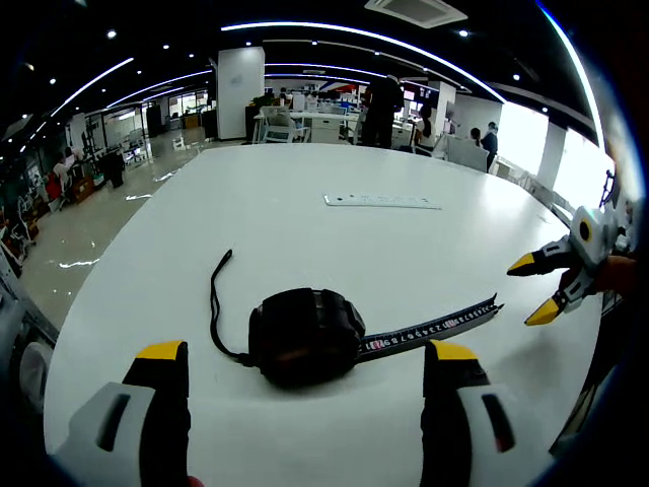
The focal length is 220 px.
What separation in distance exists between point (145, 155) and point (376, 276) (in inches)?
216.81

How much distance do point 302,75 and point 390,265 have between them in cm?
658.9

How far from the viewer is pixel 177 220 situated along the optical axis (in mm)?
343

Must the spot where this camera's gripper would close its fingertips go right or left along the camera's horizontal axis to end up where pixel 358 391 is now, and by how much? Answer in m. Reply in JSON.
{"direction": "right", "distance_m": 0.035}

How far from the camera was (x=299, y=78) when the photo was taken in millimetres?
4759

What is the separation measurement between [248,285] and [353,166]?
53.2 cm

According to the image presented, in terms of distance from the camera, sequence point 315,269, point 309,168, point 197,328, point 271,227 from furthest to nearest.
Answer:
point 309,168, point 271,227, point 315,269, point 197,328

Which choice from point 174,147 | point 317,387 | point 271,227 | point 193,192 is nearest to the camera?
point 317,387

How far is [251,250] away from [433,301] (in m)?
0.26

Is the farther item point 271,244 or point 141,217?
point 141,217

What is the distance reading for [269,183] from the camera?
1.598ft

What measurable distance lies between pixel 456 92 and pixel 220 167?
7.37 meters

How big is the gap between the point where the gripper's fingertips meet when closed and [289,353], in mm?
23

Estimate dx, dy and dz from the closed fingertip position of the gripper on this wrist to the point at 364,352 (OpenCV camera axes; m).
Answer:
(0.043, 0.041, 0.062)

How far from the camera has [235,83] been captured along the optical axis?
3.65 metres

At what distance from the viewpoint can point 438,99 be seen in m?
2.53

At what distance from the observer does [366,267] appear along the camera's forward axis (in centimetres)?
28.2

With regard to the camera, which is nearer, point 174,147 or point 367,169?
point 367,169

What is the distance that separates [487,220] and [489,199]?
0.887 feet

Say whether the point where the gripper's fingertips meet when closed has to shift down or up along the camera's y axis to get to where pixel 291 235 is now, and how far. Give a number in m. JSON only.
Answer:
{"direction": "up", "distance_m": 0.073}

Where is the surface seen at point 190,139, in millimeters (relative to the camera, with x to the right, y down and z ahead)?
(-3038, -2581, 4128)

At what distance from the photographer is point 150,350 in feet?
0.23

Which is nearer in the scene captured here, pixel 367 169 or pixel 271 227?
pixel 271 227

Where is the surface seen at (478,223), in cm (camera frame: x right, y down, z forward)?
(41.4, -5.4, 42.4)

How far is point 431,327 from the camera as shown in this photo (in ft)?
0.65

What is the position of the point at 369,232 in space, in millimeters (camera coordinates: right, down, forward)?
(91, -20, 346)

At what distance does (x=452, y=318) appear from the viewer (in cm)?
20.5
